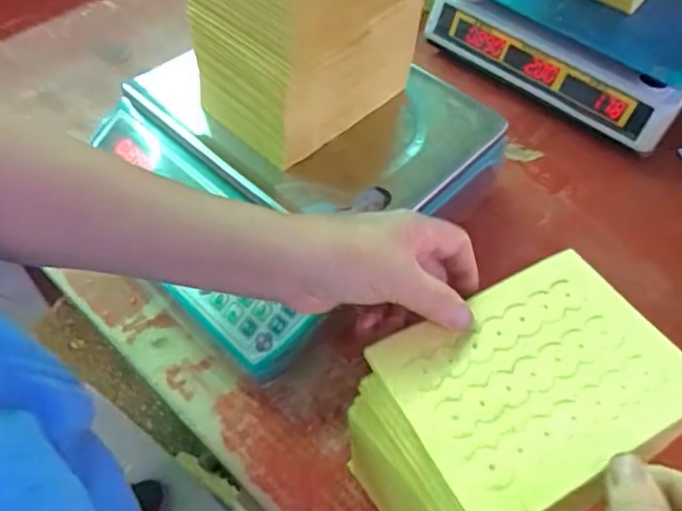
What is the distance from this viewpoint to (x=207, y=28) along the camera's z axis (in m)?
0.44

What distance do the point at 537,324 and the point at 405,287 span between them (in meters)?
0.09

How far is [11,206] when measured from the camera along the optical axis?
1.051 ft

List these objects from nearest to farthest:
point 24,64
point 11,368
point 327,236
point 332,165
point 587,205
point 11,368, point 327,236, point 332,165, point 587,205, point 24,64

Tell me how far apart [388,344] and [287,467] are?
0.16 m

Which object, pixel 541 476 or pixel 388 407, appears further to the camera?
pixel 388 407

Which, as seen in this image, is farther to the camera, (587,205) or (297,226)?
(587,205)

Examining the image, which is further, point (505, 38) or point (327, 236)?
point (505, 38)

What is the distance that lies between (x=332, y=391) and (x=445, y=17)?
49.6 centimetres

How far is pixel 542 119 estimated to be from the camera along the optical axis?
0.67 meters

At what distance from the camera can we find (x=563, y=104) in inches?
25.74

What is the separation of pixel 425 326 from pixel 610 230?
340 millimetres

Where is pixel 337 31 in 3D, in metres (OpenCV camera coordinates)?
(-0.002, -0.170, 0.421)

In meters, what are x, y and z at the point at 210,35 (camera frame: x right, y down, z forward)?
(-0.102, -0.174, 0.441)

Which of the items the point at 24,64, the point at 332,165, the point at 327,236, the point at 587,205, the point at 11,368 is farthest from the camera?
the point at 24,64

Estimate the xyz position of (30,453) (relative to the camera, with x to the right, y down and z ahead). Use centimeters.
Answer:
(-12.8, 8.1, 25.1)

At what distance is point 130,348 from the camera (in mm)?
499

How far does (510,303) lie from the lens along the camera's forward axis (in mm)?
358

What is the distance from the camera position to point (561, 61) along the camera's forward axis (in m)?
0.63

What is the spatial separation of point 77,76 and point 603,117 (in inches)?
24.74

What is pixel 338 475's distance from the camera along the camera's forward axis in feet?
1.46

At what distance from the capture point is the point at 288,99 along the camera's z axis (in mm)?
424

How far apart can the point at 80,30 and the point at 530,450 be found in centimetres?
72.7
